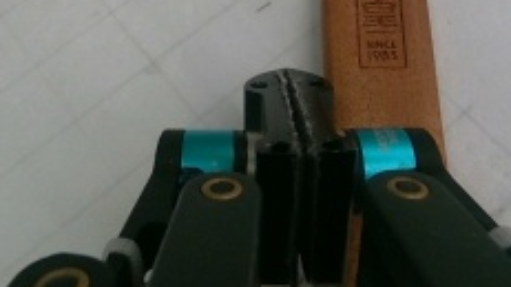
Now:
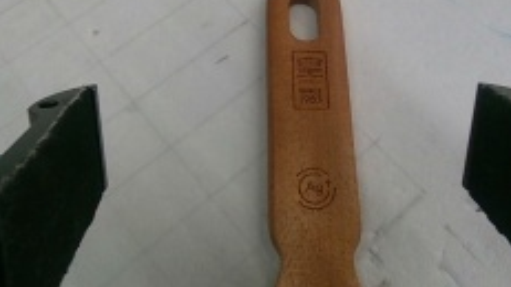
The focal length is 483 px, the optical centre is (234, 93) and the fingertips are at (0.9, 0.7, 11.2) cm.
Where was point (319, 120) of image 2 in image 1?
[394, 82]
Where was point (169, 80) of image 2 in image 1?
[197, 34]
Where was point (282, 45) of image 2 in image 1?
out of view
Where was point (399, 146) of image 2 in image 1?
[498, 117]
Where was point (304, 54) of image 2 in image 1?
out of view
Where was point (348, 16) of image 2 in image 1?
out of view
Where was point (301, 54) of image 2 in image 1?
out of view
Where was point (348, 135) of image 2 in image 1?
[433, 102]
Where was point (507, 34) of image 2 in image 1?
out of view
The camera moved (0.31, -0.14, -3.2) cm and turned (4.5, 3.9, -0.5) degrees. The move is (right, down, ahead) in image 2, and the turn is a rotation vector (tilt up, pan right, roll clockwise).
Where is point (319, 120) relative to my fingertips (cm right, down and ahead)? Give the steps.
Same point in image 1: (394, 82)
Lens distortion: small
Corrected for the turn = (394, 82) rotated by (-4.5, -3.9, 0.5) degrees = (358, 121)
Parallax in x = 358 - 319 = 39 px
Pixels from centre = 358 - 234 = 124 px
Depth = (focal length * move right - pixels from centre * move ahead) / parallax = (483 * 0.31 - 124 * (-3.2)) / 39 = (149.73 - (-396.8)) / 39 = 546.53 / 39 = 14.0 cm
Right of the camera = (x - centre x) * depth / focal length = (319 - 234) * 14.0 / 483 = 2.5 cm
Down from the camera = (y - centre y) * depth / focal length = (120 - 93) * 14.0 / 483 = 0.8 cm
From the fingertips = (right, down, depth) - fingertips = (2.5, 0.8, 14.0) - (0.9, 0.7, 11.2) = (1.6, 0.1, 2.8) cm
If I closed now, would that point be between the fingertips? no
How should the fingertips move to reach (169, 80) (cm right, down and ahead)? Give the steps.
Same point in image 1: (197, 34)
Lens distortion: small
Corrected for the turn = (197, 34) rotated by (-4.5, -3.9, 0.5) degrees = (164, 71)
Parallax in y = 71 - 80 = -9 px, too small to triangulate
Depth: about 15.5 cm
Right of the camera = (x - centre x) * depth / focal length = (169 - 234) * 15.5 / 483 = -2.1 cm
Down from the camera = (y - centre y) * depth / focal length = (80 - 93) * 15.5 / 483 = -0.4 cm
From the fingertips = (right, down, depth) - fingertips = (-2.1, -0.4, 15.5) - (0.9, 0.7, 11.2) = (-3.0, -1.1, 4.3) cm
If I closed now, would that point be between the fingertips? no
